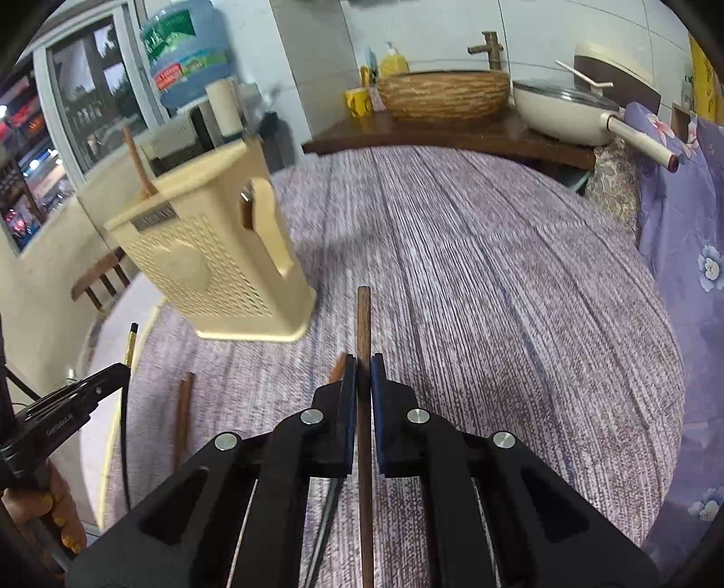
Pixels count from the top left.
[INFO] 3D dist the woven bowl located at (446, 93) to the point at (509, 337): 582mm
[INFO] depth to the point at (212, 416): 192mm
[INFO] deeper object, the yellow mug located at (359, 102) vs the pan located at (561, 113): The yellow mug
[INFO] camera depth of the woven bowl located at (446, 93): 497mm
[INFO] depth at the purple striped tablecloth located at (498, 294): 219mm
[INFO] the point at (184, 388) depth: 211mm
